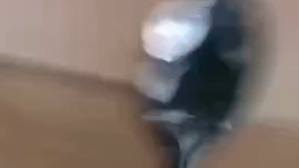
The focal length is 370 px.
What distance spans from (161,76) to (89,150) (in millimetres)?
31

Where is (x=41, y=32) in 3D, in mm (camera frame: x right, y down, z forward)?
(-29, -14, 100)

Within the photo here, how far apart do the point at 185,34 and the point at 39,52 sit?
3.9cm

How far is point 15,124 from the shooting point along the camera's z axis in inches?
4.03

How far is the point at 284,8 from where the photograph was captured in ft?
0.335

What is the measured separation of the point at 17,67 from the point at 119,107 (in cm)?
3.0

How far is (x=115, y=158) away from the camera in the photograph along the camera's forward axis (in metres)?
0.105

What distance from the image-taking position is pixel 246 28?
0.327 feet

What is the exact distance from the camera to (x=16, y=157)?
4.08 inches

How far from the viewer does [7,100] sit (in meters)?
0.102

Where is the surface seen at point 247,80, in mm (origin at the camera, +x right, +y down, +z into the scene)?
(26, -1, 101)

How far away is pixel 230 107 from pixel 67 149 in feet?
0.154

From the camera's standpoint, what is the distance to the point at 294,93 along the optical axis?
10.5cm

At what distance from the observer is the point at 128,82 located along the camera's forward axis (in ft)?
0.336

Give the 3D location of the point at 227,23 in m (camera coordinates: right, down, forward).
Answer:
(0.019, -0.015, 0.095)

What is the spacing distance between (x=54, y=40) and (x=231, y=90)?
0.048 meters

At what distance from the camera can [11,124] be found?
4.03 inches

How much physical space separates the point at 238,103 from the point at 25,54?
2.32 inches
